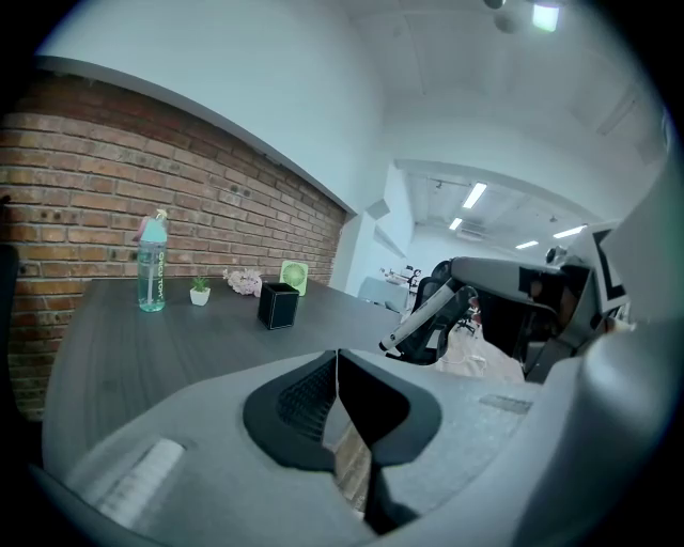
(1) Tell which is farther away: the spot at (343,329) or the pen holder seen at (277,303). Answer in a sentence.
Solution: Between the spot at (343,329) and the pen holder seen at (277,303), the object deeper in the scene is the spot at (343,329).
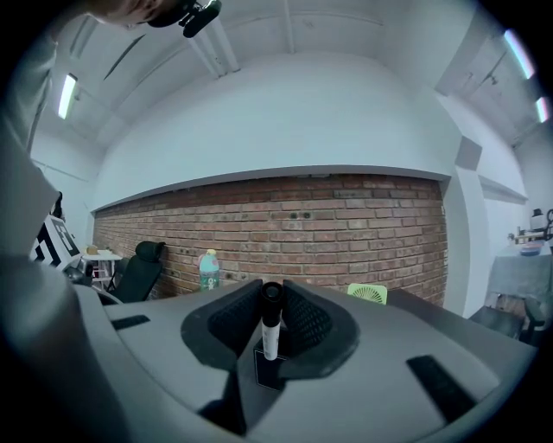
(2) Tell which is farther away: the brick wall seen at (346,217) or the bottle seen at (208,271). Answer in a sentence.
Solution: Between the brick wall seen at (346,217) and the bottle seen at (208,271), the object deeper in the scene is the brick wall.
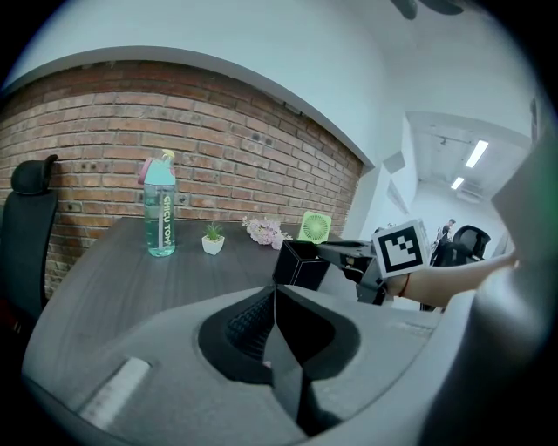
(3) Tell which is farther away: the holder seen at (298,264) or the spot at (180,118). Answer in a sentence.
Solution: Between the holder seen at (298,264) and the spot at (180,118), the object deeper in the scene is the spot at (180,118).
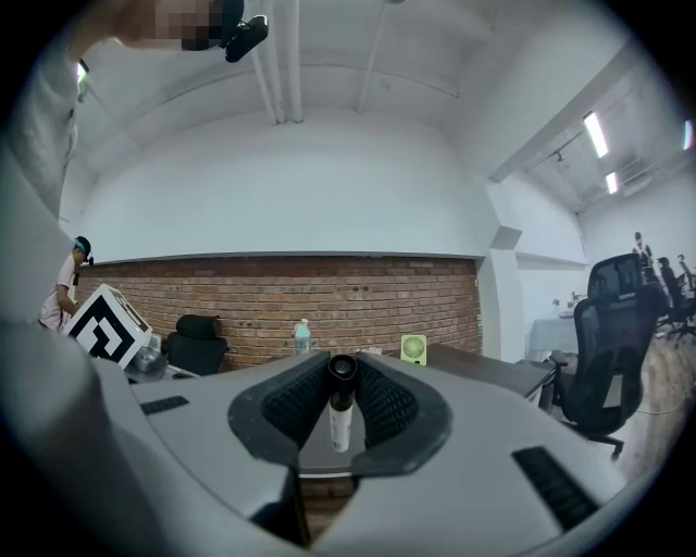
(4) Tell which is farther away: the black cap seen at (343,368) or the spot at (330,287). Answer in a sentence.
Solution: Between the black cap seen at (343,368) and the spot at (330,287), the object deeper in the scene is the spot at (330,287).
